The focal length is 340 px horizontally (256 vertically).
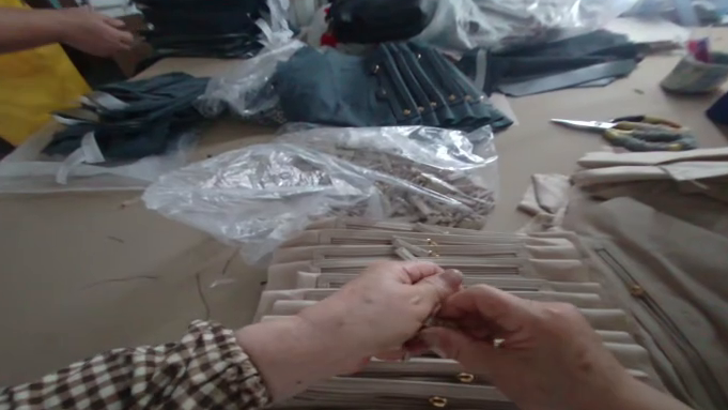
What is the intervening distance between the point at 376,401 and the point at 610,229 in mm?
326

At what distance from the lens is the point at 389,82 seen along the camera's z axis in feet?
2.040

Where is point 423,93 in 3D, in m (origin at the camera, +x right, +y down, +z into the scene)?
(0.091, -0.228, 0.587)

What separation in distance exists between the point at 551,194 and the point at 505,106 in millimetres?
292

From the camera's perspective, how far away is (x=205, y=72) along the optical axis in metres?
0.862

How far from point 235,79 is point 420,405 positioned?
0.645m

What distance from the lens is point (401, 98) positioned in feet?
1.930

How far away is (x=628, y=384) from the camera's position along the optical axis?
15.7 centimetres

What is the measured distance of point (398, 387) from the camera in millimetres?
232

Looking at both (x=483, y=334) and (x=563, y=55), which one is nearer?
(x=483, y=334)

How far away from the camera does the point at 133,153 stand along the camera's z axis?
568 millimetres

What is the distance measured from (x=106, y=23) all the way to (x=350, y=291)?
2.840 ft

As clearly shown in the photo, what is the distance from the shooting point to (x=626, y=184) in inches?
16.19

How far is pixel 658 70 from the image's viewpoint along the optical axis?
2.376 ft

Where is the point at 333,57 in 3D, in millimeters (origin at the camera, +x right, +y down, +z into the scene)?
(-59, -348, 673)

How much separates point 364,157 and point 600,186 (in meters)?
0.296

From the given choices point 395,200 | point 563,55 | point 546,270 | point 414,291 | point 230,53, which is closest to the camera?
point 414,291

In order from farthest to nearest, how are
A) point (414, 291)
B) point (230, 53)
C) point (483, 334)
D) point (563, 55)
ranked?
point (230, 53), point (563, 55), point (483, 334), point (414, 291)

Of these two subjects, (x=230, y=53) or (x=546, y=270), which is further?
(x=230, y=53)

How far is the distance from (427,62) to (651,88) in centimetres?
40.2

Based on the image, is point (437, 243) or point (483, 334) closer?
point (483, 334)

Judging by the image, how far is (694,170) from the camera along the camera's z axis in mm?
359

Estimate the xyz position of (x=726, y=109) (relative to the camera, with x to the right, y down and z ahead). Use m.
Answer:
(0.533, -0.179, 0.566)
